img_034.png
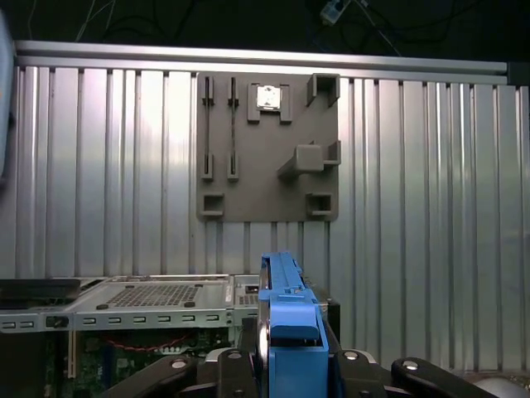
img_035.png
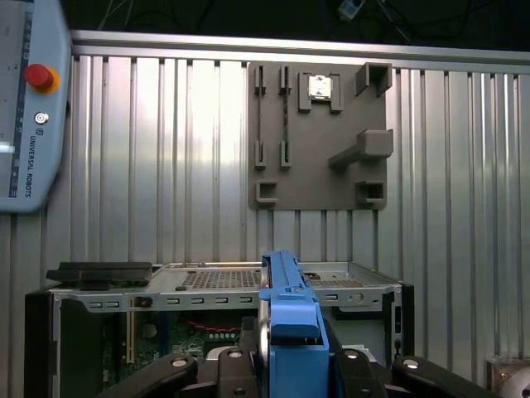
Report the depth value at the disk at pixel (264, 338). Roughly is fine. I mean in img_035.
127 mm

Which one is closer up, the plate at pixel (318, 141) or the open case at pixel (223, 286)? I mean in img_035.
The open case

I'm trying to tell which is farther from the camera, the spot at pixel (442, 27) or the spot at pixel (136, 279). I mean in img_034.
The spot at pixel (442, 27)

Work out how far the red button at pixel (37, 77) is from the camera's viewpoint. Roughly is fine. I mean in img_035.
405 mm

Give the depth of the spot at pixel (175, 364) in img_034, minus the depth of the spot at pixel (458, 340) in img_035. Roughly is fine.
-397 mm

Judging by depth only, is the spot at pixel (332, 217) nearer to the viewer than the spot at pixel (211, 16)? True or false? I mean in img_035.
True

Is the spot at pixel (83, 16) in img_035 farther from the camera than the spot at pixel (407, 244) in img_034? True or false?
True

